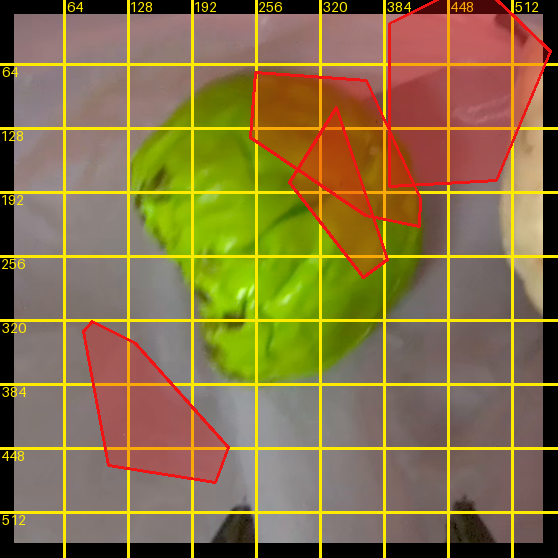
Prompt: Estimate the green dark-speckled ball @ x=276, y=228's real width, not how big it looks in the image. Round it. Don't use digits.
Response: Six centimetres

